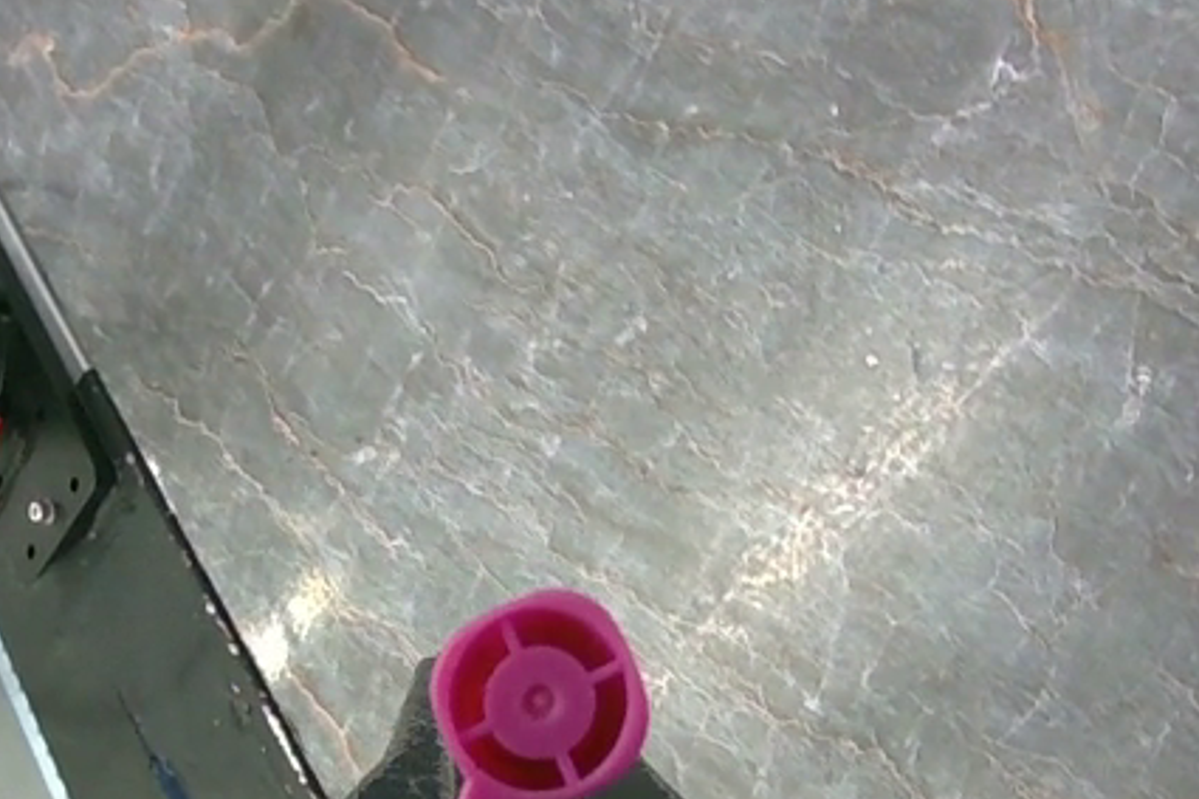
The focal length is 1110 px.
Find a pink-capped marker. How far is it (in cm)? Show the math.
Location: (543, 710)
Opposite edges: (440, 735), (647, 703)
Span in the image = √((647 − 440)² + (735 − 703)²) = 209 px
Actual span ≈ 1.7 cm
Depth = focal length × actual span / span in the image = 1110 × 1.7 / 209 = 9.0 cm
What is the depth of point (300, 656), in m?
0.372
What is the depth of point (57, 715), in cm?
44.6
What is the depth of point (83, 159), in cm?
45.3
